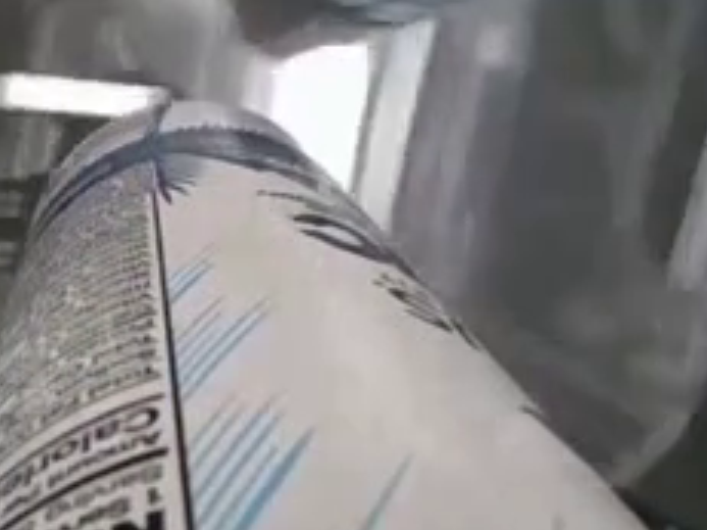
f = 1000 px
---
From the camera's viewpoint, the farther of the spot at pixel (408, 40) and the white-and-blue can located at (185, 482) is the spot at pixel (408, 40).
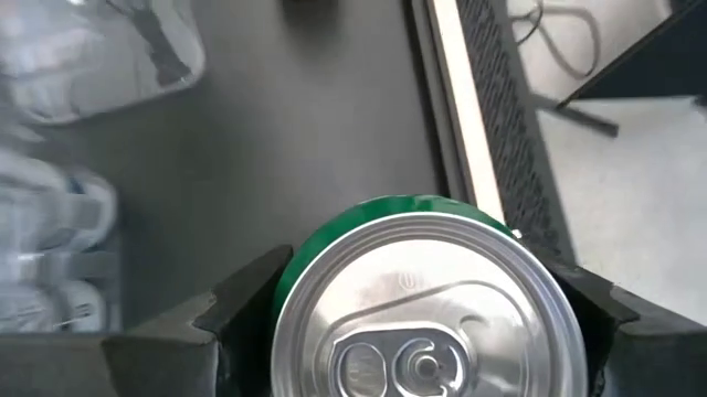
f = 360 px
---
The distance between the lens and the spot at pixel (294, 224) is 28.1 centimeters.
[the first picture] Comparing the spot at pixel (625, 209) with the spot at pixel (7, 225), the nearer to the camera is the spot at pixel (7, 225).
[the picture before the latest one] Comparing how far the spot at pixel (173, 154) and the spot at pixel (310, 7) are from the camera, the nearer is the spot at pixel (173, 154).
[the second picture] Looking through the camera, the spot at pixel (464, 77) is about 29.1 centimeters away.
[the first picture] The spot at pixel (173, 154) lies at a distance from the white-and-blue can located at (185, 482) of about 7.5 centimeters.
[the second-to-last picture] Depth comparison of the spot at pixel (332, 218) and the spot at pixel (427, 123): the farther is the spot at pixel (427, 123).
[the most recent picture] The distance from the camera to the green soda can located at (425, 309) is 6.7 centimeters.
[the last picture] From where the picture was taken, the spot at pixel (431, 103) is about 29.4 centimeters away.
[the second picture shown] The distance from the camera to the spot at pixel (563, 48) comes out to 128.0 centimeters.
